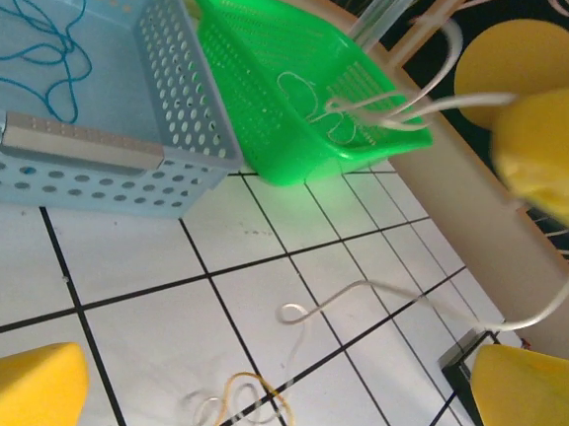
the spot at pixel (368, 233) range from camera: 51 centimeters
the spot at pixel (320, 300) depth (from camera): 37 centimeters
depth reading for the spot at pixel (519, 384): 8 centimeters
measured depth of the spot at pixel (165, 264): 28 centimeters
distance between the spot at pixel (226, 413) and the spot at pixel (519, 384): 21 centimeters
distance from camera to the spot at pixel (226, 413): 25 centimeters
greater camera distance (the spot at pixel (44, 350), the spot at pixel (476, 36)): the spot at pixel (476, 36)
